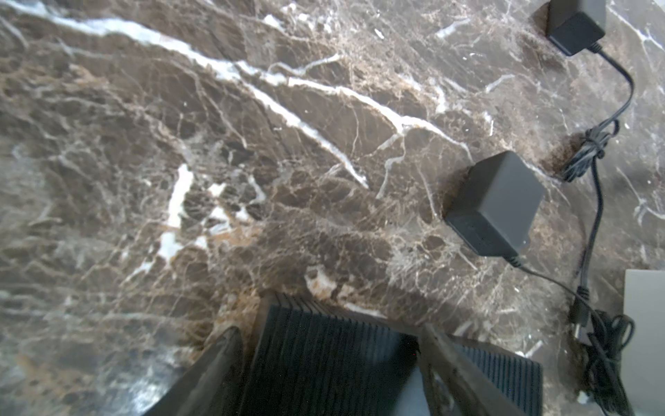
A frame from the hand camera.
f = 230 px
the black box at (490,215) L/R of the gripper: right
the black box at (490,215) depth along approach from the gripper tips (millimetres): 46
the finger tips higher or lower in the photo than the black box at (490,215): lower
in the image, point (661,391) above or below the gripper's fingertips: below
